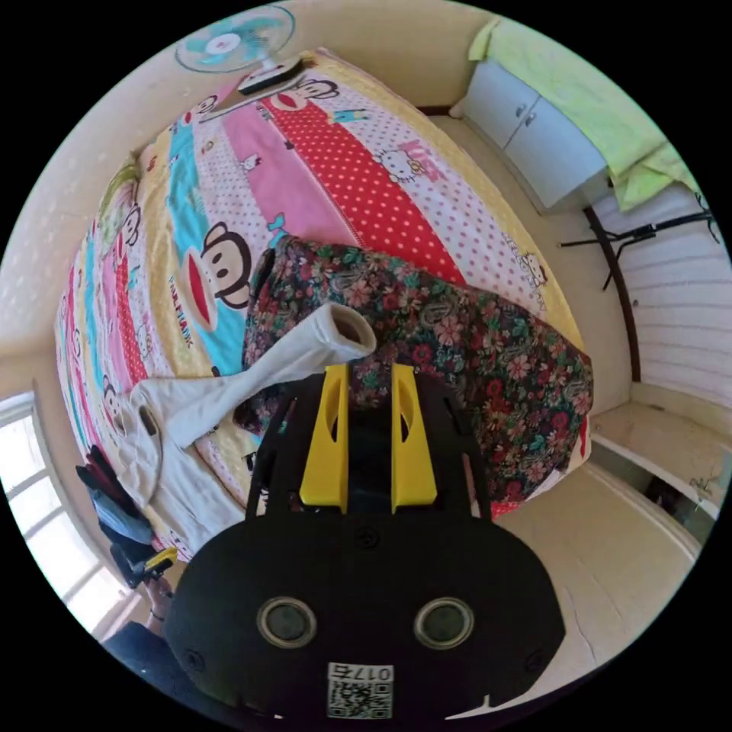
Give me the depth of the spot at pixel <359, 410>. 0.233m.
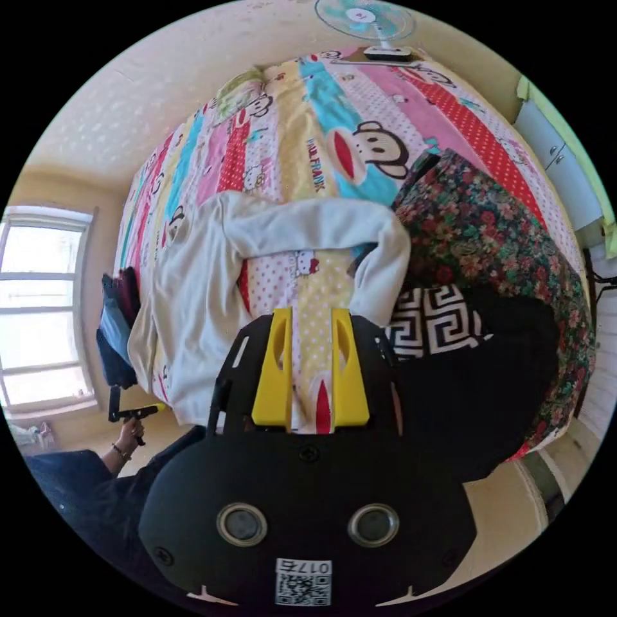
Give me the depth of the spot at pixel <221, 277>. 0.354m.
